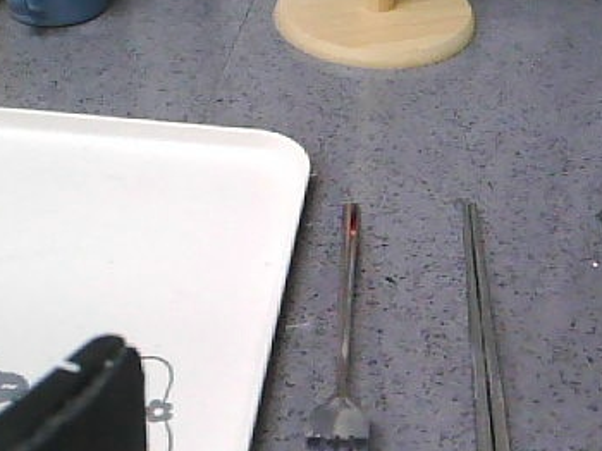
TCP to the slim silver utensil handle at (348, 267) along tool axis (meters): 0.27
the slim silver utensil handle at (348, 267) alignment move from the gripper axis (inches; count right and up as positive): [-1, -5]
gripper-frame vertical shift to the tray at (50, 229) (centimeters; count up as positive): -11
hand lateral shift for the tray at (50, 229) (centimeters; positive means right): -17
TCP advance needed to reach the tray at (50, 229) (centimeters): 29
